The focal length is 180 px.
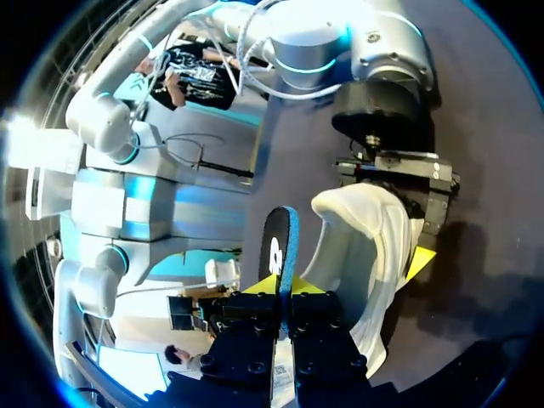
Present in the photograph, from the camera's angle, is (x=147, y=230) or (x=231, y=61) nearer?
(x=147, y=230)

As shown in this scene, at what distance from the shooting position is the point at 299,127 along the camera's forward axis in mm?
345

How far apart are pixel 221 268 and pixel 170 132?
171.4cm

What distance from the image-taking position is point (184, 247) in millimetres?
698

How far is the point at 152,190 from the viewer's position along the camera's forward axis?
1.537 ft

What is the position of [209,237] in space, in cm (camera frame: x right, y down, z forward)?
(-33.3, 12.8, 74.4)

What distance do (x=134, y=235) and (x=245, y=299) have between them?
612mm

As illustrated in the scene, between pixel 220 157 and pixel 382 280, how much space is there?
237.0 centimetres

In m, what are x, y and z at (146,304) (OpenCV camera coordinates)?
(-2.214, 1.542, 1.926)

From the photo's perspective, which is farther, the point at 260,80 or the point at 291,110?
the point at 260,80

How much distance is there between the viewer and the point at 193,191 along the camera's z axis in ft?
2.19

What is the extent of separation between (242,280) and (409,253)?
0.44 m

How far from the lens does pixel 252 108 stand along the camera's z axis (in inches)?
42.70

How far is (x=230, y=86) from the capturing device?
3.059 feet

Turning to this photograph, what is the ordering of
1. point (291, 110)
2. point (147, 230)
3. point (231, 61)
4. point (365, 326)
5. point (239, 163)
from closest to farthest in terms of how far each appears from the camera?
1. point (365, 326)
2. point (291, 110)
3. point (147, 230)
4. point (231, 61)
5. point (239, 163)

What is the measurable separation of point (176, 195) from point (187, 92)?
31.02 inches

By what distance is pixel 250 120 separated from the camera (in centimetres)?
227.6

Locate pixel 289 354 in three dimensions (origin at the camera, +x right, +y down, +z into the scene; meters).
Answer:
(0.005, 0.143, 0.133)

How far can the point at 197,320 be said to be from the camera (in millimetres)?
1791

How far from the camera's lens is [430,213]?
11.5 centimetres

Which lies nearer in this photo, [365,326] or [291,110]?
[365,326]

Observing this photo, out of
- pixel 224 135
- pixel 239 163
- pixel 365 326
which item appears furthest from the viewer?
pixel 239 163

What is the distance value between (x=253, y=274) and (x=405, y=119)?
0.43m
